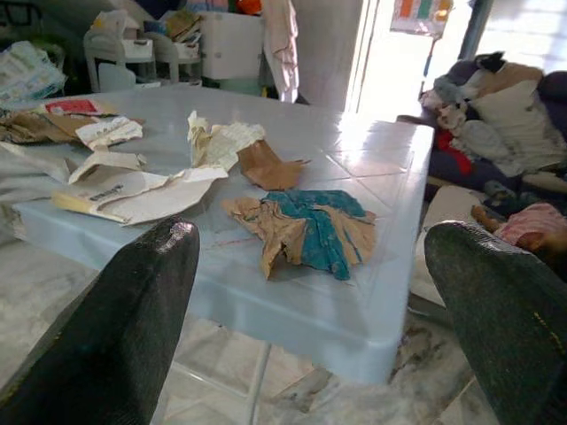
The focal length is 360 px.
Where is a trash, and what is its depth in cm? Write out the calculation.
Position in the image: (262, 167)
Endpoints: (237, 152), (297, 180)
Apparent span = sqrt((297 - 237)**2 + (180 - 152)**2) = 66 px
Physical span ~ 8.3 cm
Distance from the camera = focal length * physical span / apparent span = 360 * 8.3 / 66 = 45.3 cm
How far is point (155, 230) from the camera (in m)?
0.088
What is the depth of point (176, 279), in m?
0.082
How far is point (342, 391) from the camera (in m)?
1.008
